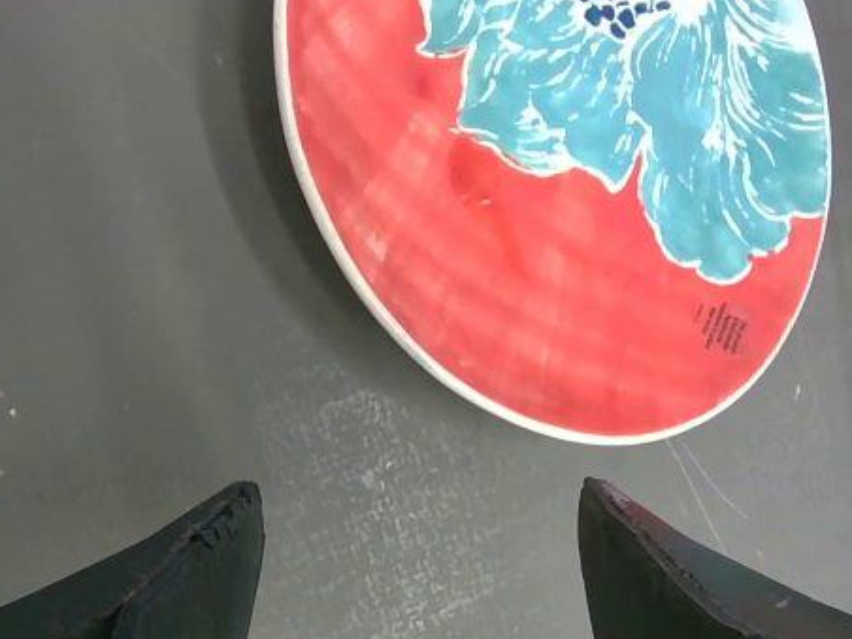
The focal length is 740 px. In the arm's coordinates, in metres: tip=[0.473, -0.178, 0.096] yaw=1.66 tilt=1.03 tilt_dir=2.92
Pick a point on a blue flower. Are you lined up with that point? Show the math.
Blue flower: pixel (660, 63)
Where the gripper would land, going straight down: (307, 488)
Offset right in the image ≈ 0.124 m
Offset up in the image ≈ 0.151 m
Image right, in the arm's axes = (cos(yaw), sin(yaw)) = (cos(1.66), sin(1.66)) = (-0.089, 0.996)
Image up, in the arm's axes = (-sin(yaw), cos(yaw)) = (-0.996, -0.089)
Move = offset right * image right + offset up * image up = 0.124 * (-0.089, 0.996) + 0.151 * (-0.996, -0.089) = (-0.161, 0.110) m
Goal = tip + move = (0.473, -0.178) + (-0.161, 0.110) = (0.312, -0.068) m
Distance to move = sqrt((-0.161)^2 + 0.110^2) = 0.195 m
Lined up (within 0.02 m)? 0.195 >= 0.02, so no
